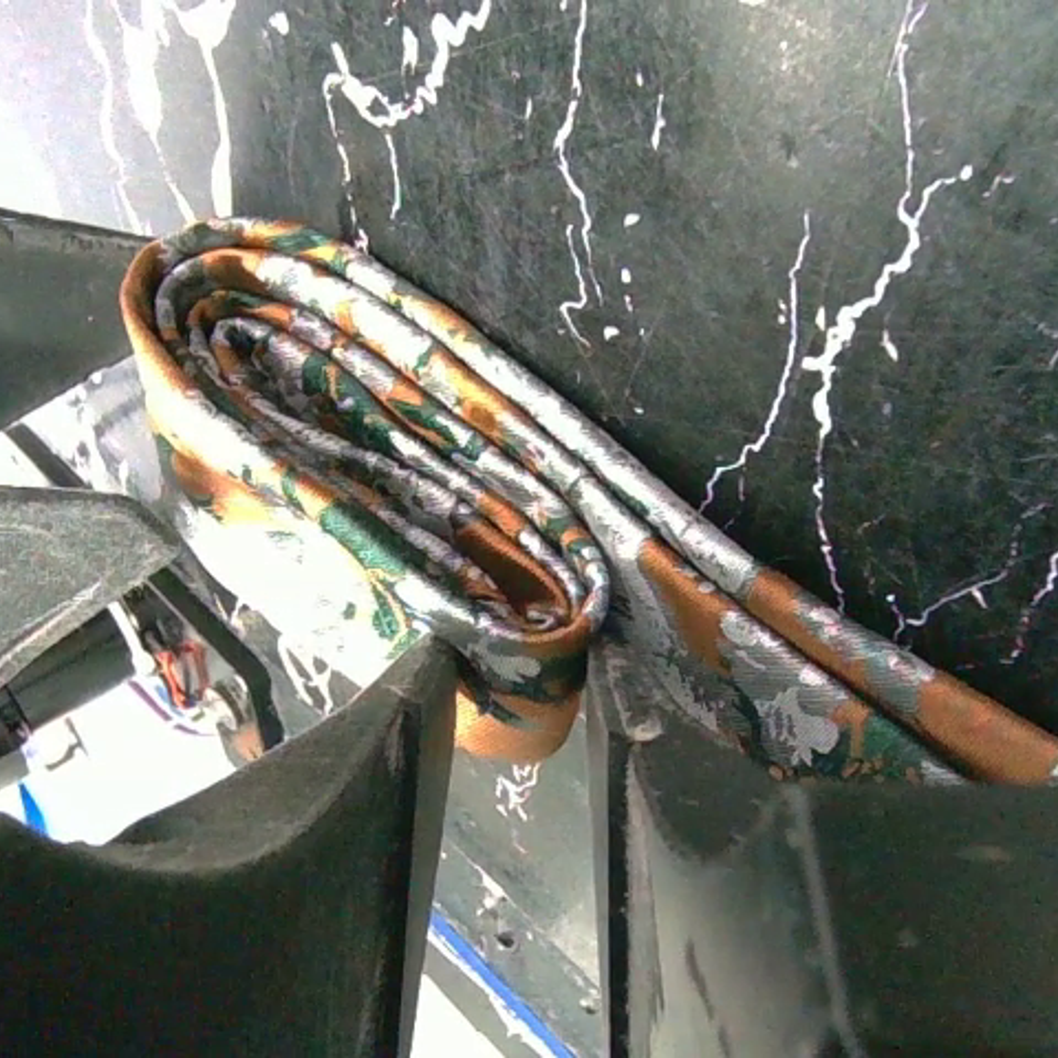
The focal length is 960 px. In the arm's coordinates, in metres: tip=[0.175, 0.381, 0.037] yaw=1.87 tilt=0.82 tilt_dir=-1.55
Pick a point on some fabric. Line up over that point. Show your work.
Fabric: at (430, 508)
Where the gripper would land: (515, 651)
Error right in the picture ≈ -0.020 m
Error up in the picture ≈ 0.018 m
Picture right, in the arm's axes = (cos(yaw), sin(yaw)) = (cos(1.87), sin(1.87)) = (-0.295, 0.956)
Picture up, in the arm's axes = (-sin(yaw), cos(yaw)) = (-0.956, -0.295)
Move = error right * picture right + error up * picture up = -0.020 * (-0.295, 0.956) + 0.018 * (-0.956, -0.295) = (-0.011, -0.024) m
Goal = tip + move = (0.175, 0.381) + (-0.011, -0.024) = (0.164, 0.357) m
Distance to move = sqrt((-0.011)^2 + (-0.024)^2) = 0.026 m
Lined up before moving (within 0.02 m)? 0.026 >= 0.02, so no
